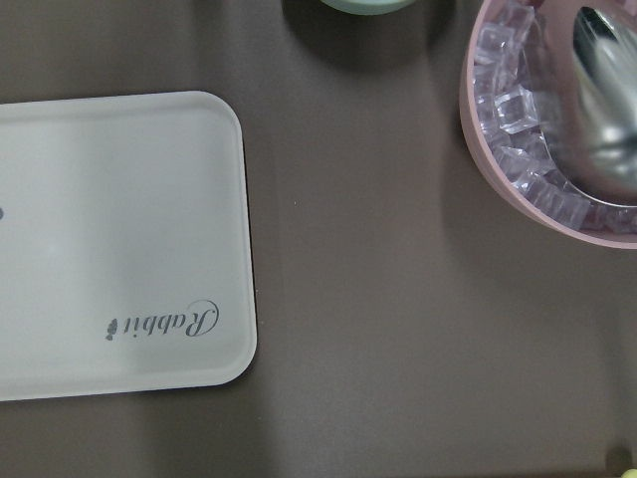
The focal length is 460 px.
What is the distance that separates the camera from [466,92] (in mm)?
277

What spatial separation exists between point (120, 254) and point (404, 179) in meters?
0.23

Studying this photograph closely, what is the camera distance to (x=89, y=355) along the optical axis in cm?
35.4

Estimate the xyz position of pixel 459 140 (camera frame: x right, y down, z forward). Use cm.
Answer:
(11.0, -7.6, 36.2)

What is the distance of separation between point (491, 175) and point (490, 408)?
18.9cm

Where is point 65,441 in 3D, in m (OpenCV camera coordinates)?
(-0.196, 0.157, 0.353)

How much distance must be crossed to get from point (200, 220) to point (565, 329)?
0.982 ft

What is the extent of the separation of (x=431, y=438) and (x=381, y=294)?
12.0 cm

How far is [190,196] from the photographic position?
35.7 centimetres

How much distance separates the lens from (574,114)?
0.29 metres

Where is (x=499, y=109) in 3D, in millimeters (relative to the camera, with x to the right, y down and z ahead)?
(120, -86, 309)

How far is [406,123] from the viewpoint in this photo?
0.36 m

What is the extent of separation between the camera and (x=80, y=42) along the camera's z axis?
0.35 metres

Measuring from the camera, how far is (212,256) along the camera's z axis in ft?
1.17

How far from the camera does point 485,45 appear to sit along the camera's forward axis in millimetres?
303

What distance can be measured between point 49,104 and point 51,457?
27.3cm

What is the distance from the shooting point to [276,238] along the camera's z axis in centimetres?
35.9

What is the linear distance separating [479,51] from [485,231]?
5.29 inches
